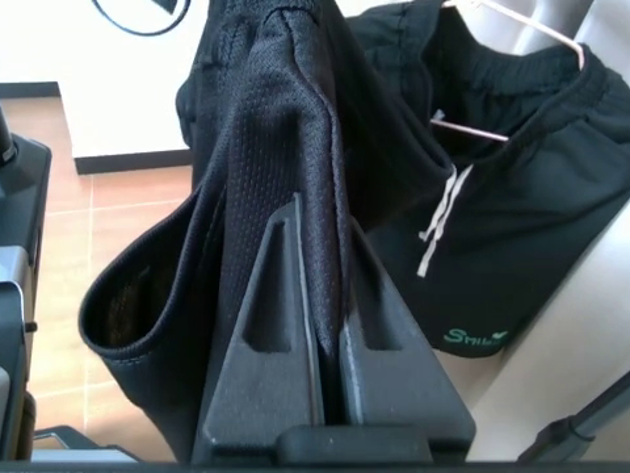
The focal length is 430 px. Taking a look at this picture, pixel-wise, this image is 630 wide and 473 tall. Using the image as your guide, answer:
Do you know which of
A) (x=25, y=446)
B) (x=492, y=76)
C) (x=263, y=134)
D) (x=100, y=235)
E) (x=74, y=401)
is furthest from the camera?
(x=100, y=235)

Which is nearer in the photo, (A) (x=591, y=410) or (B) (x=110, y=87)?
(A) (x=591, y=410)

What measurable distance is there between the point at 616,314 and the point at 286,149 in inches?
22.69

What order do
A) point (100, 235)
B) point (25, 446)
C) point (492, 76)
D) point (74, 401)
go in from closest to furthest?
point (25, 446) → point (492, 76) → point (74, 401) → point (100, 235)

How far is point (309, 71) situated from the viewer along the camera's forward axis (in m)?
0.109

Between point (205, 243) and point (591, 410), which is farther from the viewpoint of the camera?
point (591, 410)

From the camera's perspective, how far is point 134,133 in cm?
169.5

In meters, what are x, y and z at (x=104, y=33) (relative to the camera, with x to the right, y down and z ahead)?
(-0.754, -0.727, 1.444)

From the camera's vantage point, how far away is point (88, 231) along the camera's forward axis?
1465mm

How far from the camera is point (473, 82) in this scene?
0.490 m

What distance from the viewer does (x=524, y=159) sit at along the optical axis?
1.559 feet

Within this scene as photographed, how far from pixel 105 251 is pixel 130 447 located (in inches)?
27.09

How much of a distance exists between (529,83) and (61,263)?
55.52 inches

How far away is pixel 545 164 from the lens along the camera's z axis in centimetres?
47.0

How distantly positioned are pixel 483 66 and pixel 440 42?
68mm

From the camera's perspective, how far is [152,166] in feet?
5.863

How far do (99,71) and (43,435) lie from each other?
1.284 meters

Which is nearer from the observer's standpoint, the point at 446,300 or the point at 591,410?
the point at 591,410

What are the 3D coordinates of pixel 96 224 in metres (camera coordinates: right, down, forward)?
(-0.809, -0.046, 1.498)

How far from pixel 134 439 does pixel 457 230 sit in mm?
920

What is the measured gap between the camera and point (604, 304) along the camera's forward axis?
53.8 cm

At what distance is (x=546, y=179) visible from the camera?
18.71 inches

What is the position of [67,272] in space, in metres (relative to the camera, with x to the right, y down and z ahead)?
(-0.813, 0.119, 1.319)
